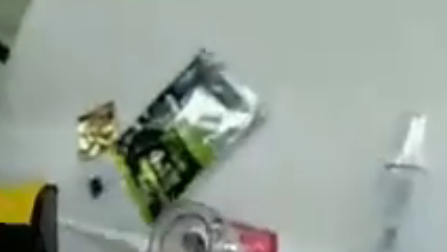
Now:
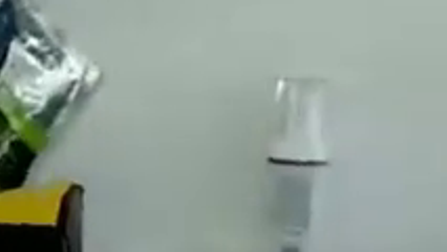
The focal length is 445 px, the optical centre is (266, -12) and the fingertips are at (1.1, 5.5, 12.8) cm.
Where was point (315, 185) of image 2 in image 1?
[415, 187]
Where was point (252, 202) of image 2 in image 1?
[371, 208]
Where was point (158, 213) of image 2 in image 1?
[296, 210]
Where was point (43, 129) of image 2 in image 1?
[214, 150]
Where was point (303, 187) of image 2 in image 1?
[405, 189]
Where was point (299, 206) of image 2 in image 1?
[401, 203]
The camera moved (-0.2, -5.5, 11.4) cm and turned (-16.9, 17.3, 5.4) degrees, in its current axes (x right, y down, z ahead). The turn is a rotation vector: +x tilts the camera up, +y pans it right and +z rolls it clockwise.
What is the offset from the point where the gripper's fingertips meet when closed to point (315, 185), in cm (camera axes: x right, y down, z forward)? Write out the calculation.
In image 1: (415, 187)
Lens distortion: too large to triangulate
Depth by eye ≈ 21.5 cm
Right of the camera ≈ 2.6 cm
Down from the camera ≈ 10.3 cm
From the fingertips = (right, down, depth) - fingertips = (2.6, 10.3, 21.5) - (1.1, 5.5, 12.8) = (1.5, 4.8, 8.7) cm
Between the fingers? no
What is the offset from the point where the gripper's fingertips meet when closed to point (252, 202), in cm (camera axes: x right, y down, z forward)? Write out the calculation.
In image 1: (371, 208)
Lens distortion: large, but it has little effect on this depth
With the camera's turn undone = (371, 208) rotated by (16.9, -17.3, -5.4) degrees = (243, 54)
Parallax in y = 54 - 202 = -148 px
Pixels from centre = 54 - (-12) = 66 px
Depth = (focal length * move down - pixels from centre * move ahead) / parallax = (445 * (-5.5) - 66 * 11.4) / (-148) = (-2447.5 - 752.4) / (-148) = -3199.9 / (-148) = 21.6 cm
Right of the camera ≈ -0.7 cm
Down from the camera ≈ 11.4 cm
From the fingertips = (right, down, depth) - fingertips = (-0.7, 11.4, 21.6) - (1.1, 5.5, 12.8) = (-1.8, 5.9, 8.8) cm
Between the fingers? no
